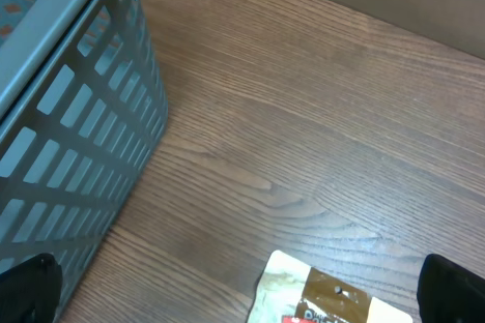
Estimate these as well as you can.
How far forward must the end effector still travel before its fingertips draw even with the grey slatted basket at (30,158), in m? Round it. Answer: 0.09 metres
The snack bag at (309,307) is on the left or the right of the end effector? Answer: right
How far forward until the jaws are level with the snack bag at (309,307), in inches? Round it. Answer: 7 inches
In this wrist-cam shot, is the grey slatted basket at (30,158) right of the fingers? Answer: no
